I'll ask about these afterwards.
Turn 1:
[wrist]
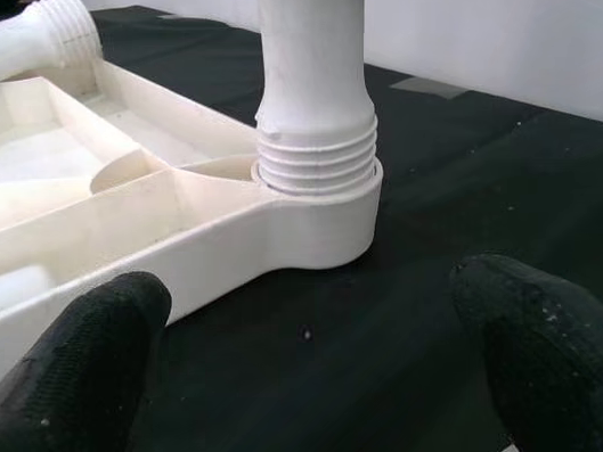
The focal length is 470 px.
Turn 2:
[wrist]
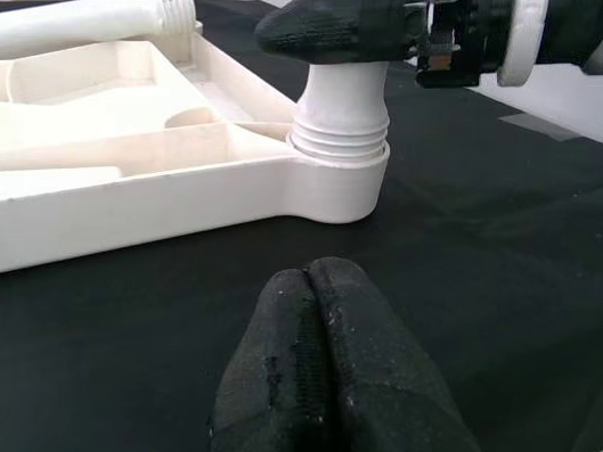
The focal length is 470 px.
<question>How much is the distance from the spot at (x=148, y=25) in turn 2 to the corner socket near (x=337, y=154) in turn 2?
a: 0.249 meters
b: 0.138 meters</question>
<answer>a: 0.249 meters</answer>
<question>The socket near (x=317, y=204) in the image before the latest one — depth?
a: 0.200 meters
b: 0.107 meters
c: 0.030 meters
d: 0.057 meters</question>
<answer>a: 0.200 meters</answer>
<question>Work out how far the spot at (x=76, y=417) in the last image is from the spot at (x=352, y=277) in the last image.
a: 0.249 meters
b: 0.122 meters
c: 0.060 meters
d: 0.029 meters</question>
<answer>b: 0.122 meters</answer>
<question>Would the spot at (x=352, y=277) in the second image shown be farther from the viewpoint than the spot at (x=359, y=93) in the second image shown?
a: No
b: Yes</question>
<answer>a: No</answer>
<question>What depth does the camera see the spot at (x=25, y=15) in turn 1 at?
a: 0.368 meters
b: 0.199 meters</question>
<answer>a: 0.368 meters</answer>
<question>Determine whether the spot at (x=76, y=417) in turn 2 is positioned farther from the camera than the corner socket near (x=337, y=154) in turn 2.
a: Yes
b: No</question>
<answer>b: No</answer>
